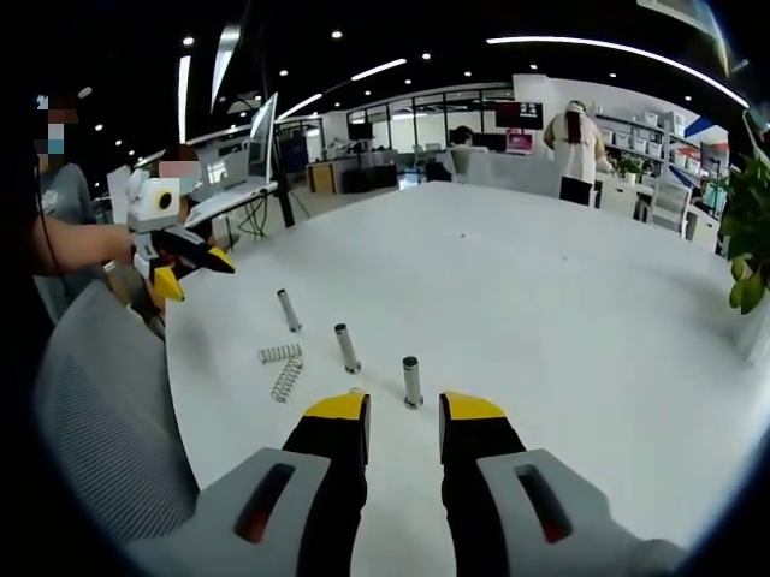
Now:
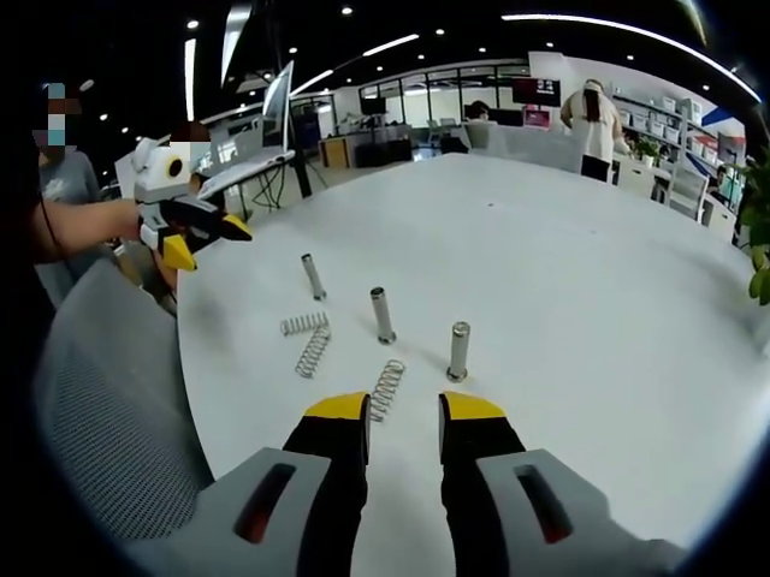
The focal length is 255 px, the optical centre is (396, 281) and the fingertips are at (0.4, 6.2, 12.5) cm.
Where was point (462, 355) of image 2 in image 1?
[416, 385]
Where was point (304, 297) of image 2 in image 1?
[281, 328]
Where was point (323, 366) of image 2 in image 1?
[295, 391]
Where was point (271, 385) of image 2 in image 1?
[250, 407]
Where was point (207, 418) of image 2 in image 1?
[194, 435]
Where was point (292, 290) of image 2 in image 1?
[271, 321]
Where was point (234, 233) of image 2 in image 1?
[218, 265]
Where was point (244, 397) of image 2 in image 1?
[226, 417]
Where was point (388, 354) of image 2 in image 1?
[353, 382]
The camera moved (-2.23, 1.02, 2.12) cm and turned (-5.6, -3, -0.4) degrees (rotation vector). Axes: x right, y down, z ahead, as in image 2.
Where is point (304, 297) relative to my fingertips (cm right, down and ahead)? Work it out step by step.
Same point in image 1: (281, 328)
Lens distortion: small
Corrected for the turn = (281, 328) rotated by (5.6, 3, 0.4) degrees = (298, 301)
Parallax in x = 298 − 304 = -6 px, too small to triangulate
Depth by eye ≈ 29.8 cm
Right of the camera ≈ -11.3 cm
Down from the camera ≈ 1.9 cm
From the fingertips = (right, down, depth) − fingertips = (-11.3, 1.9, 29.8) − (0.4, 6.2, 12.5) = (-11.7, -4.3, 17.3) cm
Between the fingers? no
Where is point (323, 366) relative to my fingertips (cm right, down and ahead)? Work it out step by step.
Same point in image 1: (295, 391)
Lens distortion: too large to triangulate
Depth by eye ≈ 21.2 cm
Right of the camera ≈ -6.6 cm
Down from the camera ≈ 7.5 cm
From the fingertips = (right, down, depth) − fingertips = (-6.6, 7.5, 21.2) − (0.4, 6.2, 12.5) = (-7.0, 1.3, 8.7) cm
Between the fingers? no
